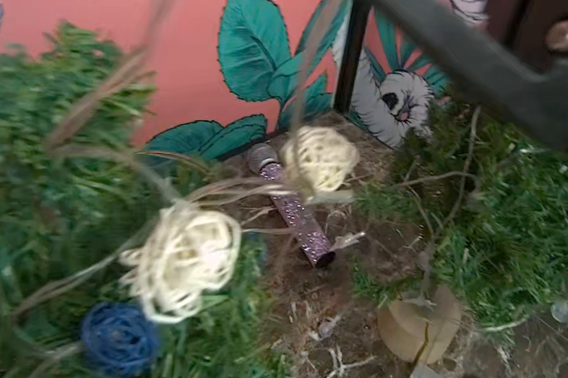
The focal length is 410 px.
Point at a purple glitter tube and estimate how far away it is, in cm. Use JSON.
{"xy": [310, 248], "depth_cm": 57.9}
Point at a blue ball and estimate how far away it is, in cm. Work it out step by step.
Position in the image: (119, 334)
Edge pixels: (100, 303), (141, 373)
Size in pixels = sqrt((141 - 100)^2 + (373 - 303)^2) = 81 px
Actual size: about 2.9 cm
Distance from the camera = focal length * actual size / size in pixels = 410 * 2.9 / 81 = 14.7 cm
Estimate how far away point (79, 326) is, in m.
0.161
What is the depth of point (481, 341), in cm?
54.0
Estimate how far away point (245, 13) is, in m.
0.664
